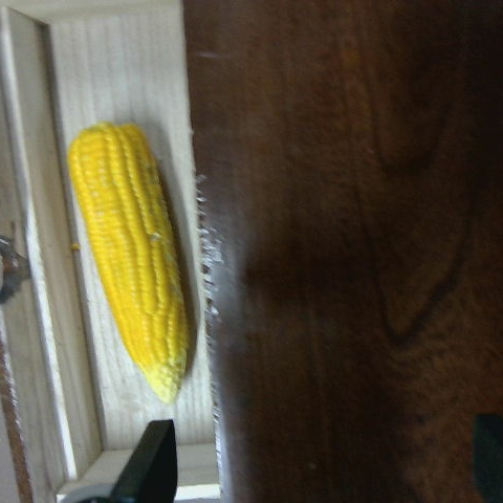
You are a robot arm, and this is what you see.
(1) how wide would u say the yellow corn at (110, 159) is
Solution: About 4.6 cm.
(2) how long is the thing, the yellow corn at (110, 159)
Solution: Around 18.5 cm long.
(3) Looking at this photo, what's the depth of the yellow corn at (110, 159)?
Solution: 27.7 cm from the camera.
